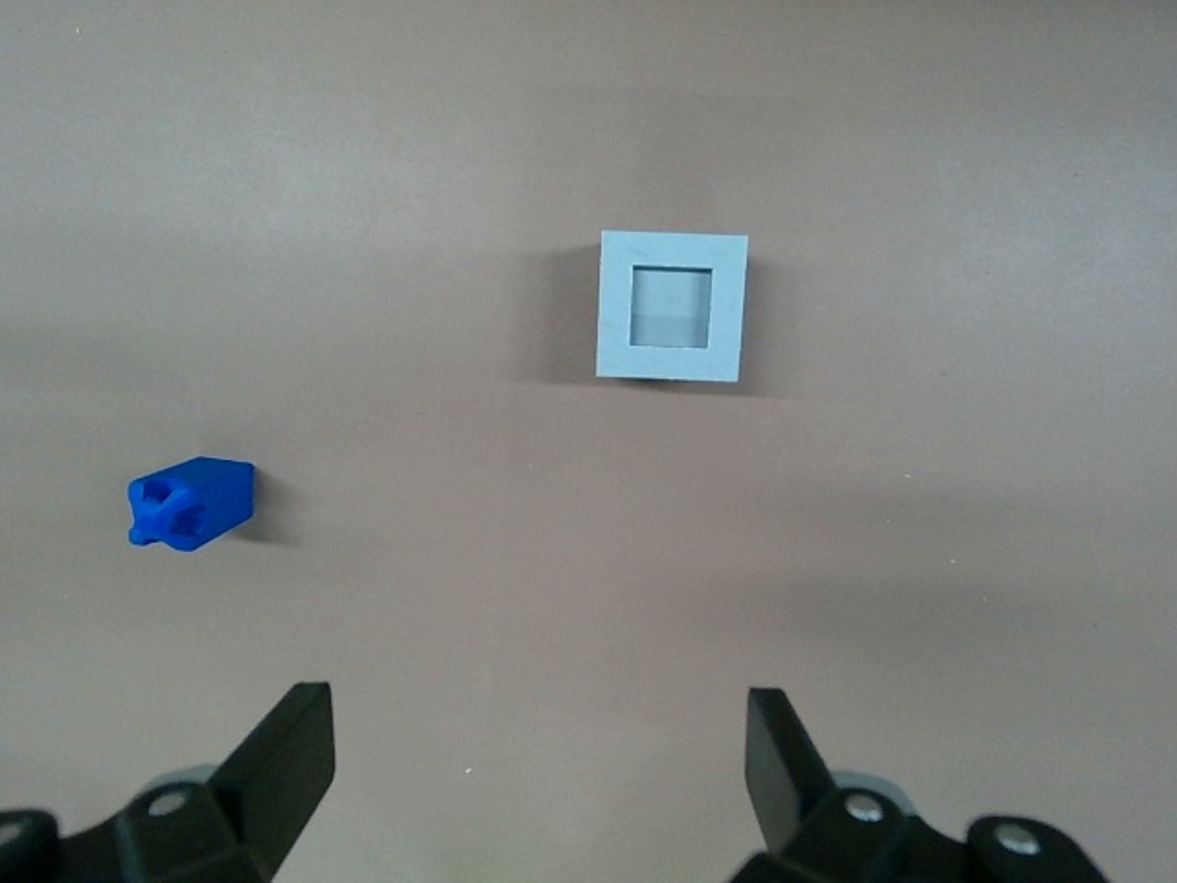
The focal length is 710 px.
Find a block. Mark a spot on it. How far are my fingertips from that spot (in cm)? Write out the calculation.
Where the fingertips would meet: pixel (552, 686), depth: about 15.5 cm
Block: pixel (672, 286), depth: about 45.2 cm
Ahead = object depth - fingertip depth = 45.2 - 15.5 = 29.7 cm
Right of the fingertips: about 5.8 cm
Down from the fingertips: about -15.3 cm
Straight-line distance = sqrt(ahead^2 + right^2 + down^2) = sqrt(29.7^2 + 5.8^2 + (-15.3)^2) = 33.9 cm
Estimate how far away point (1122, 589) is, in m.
0.550
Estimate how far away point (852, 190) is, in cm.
50.0
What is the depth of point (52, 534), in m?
0.569
